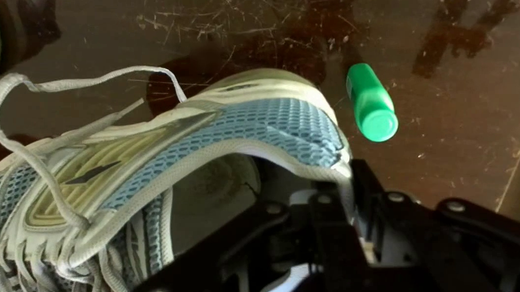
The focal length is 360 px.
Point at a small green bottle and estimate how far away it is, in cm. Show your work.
Pixel: (373, 105)
Endpoints: (353, 107), (390, 97)
Apparent size = √((390 - 353)² + (107 - 97)²) = 38 px
Actual size ≈ 2.6 cm
Distance from the camera = focal length × actual size / apparent size = 360 × 2.6 / 38 = 24.6 cm
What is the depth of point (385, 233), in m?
0.12
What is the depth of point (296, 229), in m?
0.12
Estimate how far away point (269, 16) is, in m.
0.29
